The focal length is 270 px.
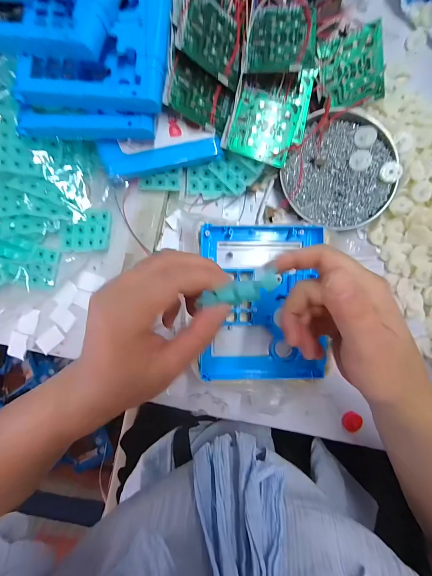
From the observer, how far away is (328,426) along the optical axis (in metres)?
0.331

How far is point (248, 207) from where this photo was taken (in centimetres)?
33.0

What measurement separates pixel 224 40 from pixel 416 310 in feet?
1.221

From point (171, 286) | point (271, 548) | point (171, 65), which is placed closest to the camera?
point (171, 286)

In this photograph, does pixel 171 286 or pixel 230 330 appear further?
pixel 230 330

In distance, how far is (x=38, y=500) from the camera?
790mm

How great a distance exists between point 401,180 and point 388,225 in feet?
0.166

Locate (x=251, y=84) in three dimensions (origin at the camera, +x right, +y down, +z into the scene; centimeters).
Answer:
(3.9, -22.3, 29.4)

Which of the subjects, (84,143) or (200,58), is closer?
(200,58)

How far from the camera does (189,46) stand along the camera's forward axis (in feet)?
0.851

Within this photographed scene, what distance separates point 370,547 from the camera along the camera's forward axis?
20.8 cm

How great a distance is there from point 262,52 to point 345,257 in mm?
245

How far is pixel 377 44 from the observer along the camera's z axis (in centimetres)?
29.1

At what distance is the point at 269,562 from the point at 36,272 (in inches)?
13.38

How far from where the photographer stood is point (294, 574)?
175mm

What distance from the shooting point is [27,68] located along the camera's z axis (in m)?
0.237

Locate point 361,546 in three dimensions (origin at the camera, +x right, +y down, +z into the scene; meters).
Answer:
(0.112, 0.199, 0.206)

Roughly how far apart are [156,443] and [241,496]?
0.626 feet

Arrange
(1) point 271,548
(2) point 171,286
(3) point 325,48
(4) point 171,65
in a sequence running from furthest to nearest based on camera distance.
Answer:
(3) point 325,48
(4) point 171,65
(1) point 271,548
(2) point 171,286

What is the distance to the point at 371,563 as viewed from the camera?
0.650 ft

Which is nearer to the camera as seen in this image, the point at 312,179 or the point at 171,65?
the point at 171,65

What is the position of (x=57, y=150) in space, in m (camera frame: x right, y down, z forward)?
(-0.169, -0.146, 0.286)

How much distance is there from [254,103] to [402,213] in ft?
0.688
